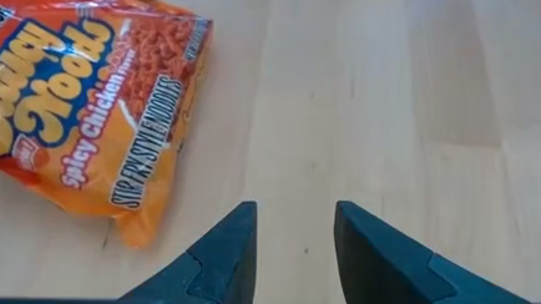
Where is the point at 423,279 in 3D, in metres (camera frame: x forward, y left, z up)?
(0.066, -0.024, -0.020)

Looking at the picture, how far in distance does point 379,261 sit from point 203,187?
15.6cm

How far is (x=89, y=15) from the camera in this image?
0.691 ft

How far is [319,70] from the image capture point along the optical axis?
25.9 centimetres

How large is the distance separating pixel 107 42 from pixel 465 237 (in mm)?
211

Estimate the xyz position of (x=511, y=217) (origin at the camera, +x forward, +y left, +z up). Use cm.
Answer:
(21.4, -12.6, -3.4)

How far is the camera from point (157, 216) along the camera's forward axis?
0.197 m

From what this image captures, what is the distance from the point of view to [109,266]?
201 millimetres

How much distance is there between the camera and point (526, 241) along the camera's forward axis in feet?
0.684

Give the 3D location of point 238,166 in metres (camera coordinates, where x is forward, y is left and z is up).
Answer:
(0.228, 0.018, -0.008)

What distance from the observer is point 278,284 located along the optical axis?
0.198m

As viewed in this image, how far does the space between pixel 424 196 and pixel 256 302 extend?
105mm

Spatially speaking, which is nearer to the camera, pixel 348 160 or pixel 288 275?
pixel 288 275

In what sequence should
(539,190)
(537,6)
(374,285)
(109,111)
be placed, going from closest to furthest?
(374,285) → (109,111) → (539,190) → (537,6)

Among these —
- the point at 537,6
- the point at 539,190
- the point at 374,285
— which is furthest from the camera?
the point at 537,6

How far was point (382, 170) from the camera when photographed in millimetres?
227

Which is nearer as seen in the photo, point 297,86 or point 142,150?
point 142,150

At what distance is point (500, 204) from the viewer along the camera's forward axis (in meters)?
0.218

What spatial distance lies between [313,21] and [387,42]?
5.2 cm

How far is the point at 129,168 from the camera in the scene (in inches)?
7.44

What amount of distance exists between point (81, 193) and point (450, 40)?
243 mm

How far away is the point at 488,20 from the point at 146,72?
0.230 metres

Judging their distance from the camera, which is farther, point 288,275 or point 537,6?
point 537,6
